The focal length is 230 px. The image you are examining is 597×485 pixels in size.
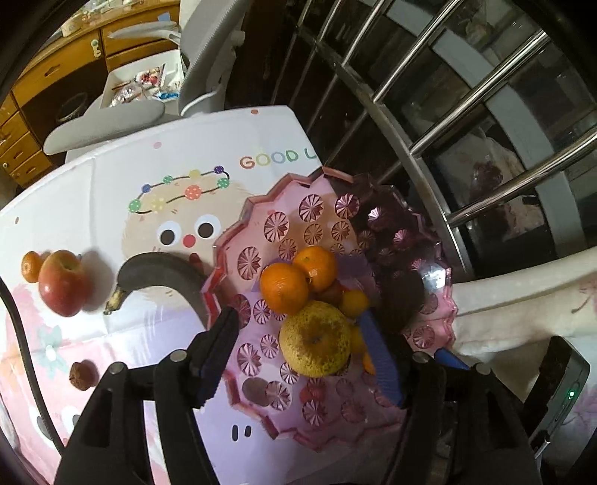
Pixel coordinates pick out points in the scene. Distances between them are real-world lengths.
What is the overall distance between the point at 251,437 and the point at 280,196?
0.257 meters

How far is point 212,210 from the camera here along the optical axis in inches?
9.75

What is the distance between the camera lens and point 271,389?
0.568ft

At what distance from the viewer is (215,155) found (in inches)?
10.50

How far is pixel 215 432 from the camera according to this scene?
0.591 ft

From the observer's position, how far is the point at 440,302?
0.787 ft

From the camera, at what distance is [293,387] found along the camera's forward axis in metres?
0.192

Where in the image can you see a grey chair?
(209, 56)

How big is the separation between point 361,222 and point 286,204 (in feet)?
0.318

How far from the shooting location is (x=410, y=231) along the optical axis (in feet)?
0.827

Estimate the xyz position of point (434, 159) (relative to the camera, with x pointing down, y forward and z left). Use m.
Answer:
(-0.151, 0.300, -0.220)

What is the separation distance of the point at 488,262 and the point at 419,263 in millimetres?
148

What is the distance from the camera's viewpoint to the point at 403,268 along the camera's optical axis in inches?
10.38

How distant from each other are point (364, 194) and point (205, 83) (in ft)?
1.248

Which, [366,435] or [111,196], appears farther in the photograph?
[111,196]

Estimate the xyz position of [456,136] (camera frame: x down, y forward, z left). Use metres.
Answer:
(-0.173, 0.246, -0.236)

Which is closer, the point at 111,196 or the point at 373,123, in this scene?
the point at 111,196

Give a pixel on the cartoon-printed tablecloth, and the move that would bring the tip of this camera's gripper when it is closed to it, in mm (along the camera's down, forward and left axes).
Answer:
(149, 209), offset (-86, 94, 171)

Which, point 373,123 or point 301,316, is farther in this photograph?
point 373,123
